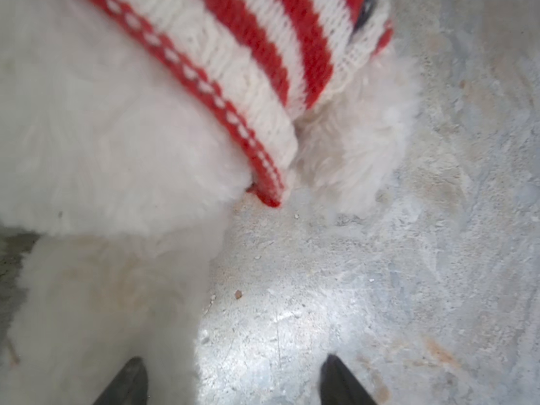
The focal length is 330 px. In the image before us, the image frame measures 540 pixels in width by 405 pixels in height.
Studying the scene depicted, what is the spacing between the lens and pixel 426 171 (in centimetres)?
19.9

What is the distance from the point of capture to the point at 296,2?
0.076m

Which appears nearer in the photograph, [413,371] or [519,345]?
[413,371]

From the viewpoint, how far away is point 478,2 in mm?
213

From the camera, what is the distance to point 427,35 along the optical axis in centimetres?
19.9

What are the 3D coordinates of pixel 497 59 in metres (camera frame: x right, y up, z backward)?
(0.140, 0.084, -0.218)

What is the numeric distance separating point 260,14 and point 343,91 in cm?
4.0

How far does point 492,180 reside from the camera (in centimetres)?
21.6

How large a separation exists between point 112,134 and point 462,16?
0.746 ft

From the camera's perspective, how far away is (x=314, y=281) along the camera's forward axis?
17.3 cm

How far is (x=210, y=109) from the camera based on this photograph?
2.60 inches

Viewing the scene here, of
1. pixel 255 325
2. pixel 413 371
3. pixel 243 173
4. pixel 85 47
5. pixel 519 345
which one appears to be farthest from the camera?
pixel 519 345

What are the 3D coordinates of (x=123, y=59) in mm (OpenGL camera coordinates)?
(-29, 26, -60)

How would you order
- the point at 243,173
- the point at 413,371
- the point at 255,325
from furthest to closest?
1. the point at 413,371
2. the point at 255,325
3. the point at 243,173

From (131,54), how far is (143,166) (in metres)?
0.021

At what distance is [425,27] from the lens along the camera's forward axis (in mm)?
199

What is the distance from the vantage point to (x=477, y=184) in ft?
0.695

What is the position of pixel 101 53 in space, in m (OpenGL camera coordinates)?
(-0.033, 0.027, -0.059)

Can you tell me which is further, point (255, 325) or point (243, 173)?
point (255, 325)

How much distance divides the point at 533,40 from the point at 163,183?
0.266 metres

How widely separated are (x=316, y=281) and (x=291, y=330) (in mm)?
26

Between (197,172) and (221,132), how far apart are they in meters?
0.010

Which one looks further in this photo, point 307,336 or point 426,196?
point 426,196
